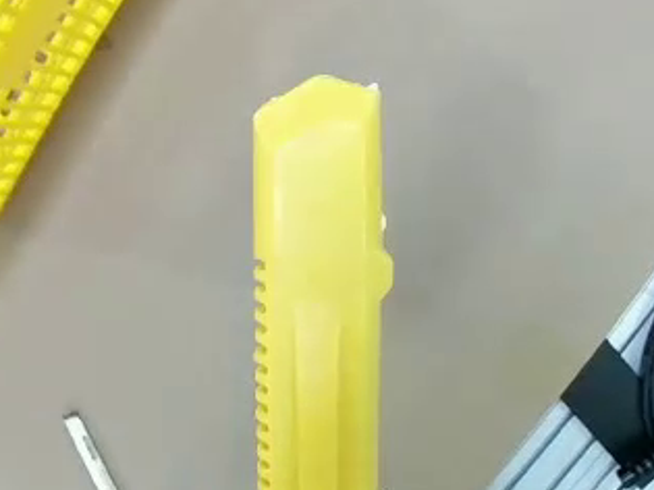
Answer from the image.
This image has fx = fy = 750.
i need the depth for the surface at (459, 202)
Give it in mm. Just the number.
436
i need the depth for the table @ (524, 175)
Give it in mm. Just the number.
432
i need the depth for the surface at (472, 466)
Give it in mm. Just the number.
449
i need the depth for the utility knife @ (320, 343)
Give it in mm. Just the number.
133
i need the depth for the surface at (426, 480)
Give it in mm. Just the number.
452
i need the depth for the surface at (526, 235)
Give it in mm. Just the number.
435
